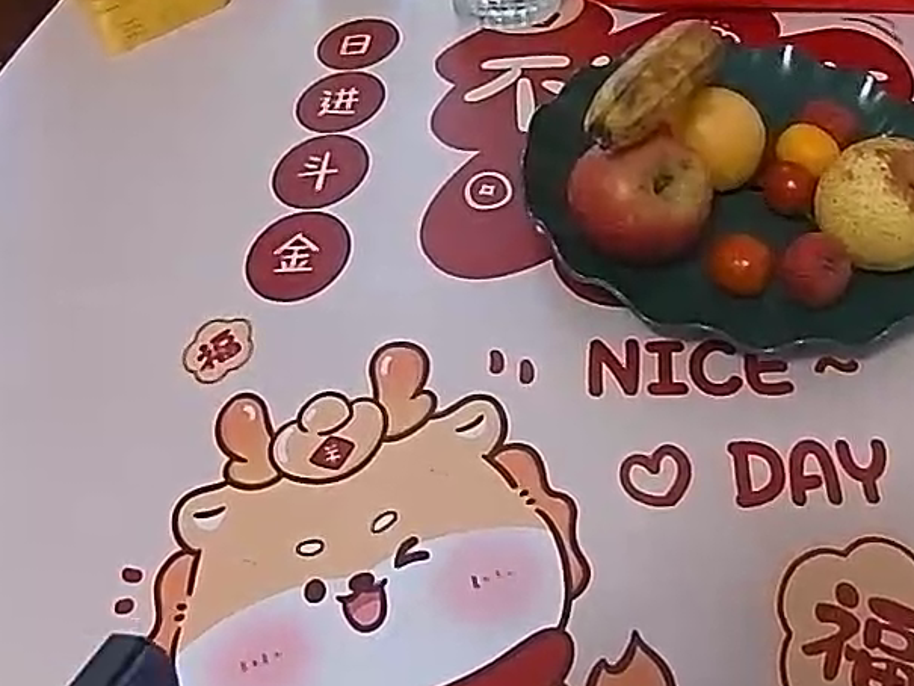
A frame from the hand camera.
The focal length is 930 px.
Along the camera's axes, how far is it from the red apple at (644, 203) to the green plate at (778, 80) in each of left/right, up/down and forward/back?
=> 9.4cm right, 10.0cm up, 11.2cm forward
The orange at (812, 148) stays put; if you carried the red apple there, would you move it right or left across the image?
=> right
Is the 10cm finger gap too small to fit the red apple?
=> no
